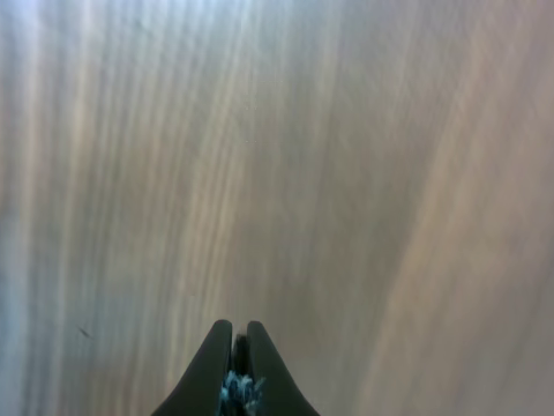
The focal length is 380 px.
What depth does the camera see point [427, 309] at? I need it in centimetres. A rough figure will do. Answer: 28 centimetres.
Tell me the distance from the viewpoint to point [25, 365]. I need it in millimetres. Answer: 200 millimetres.
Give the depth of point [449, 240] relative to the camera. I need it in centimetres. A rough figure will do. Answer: 27 centimetres.
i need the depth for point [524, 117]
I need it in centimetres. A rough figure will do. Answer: 25 centimetres.
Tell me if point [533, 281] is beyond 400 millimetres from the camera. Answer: No.
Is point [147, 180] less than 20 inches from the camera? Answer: Yes.
